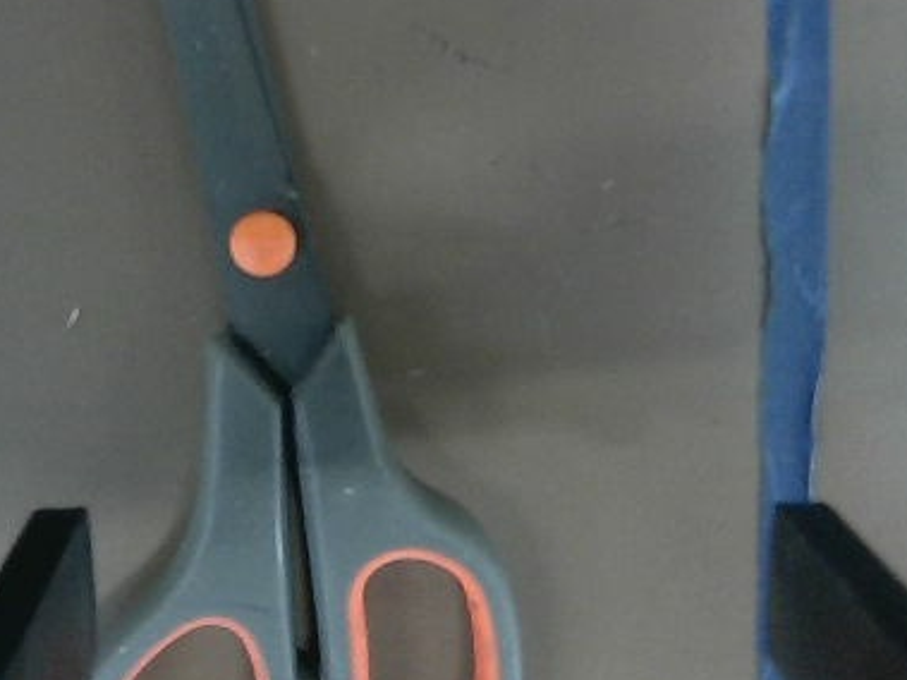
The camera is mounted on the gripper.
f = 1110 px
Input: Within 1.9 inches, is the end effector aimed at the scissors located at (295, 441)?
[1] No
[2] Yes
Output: 2
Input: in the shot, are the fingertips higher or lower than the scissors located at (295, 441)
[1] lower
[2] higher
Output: 1
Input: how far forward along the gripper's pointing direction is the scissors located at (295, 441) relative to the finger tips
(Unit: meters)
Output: 0.016 meters
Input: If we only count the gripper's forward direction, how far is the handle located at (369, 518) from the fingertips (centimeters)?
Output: 1.5 centimeters
